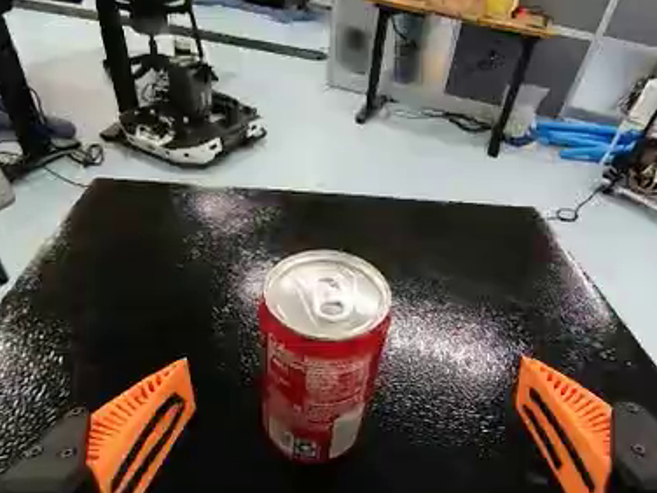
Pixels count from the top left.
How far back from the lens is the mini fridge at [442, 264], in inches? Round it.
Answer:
It's roughly 14 inches from the lens.
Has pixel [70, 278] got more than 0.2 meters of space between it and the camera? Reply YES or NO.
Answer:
YES
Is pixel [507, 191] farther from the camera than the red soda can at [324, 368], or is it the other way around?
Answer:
Pixel [507, 191], I'd say.
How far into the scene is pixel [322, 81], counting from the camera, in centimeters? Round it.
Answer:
About 346 centimeters.
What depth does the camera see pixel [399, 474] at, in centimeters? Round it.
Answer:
Close to 21 centimeters.
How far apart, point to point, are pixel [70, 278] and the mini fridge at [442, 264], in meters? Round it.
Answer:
They're about 0.29 meters apart.
